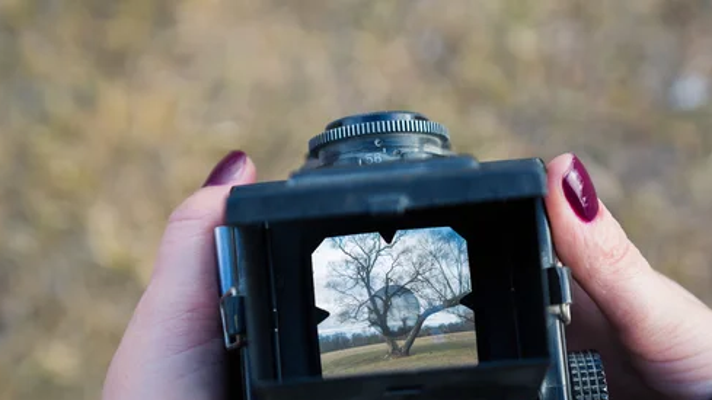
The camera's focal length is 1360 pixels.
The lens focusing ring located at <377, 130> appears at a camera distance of 39.9 cm.
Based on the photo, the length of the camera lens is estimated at 4.1 cm.
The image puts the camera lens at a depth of 39.9 cm.
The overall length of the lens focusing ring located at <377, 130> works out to 4.0 cm.
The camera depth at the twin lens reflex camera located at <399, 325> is 38.0 cm.
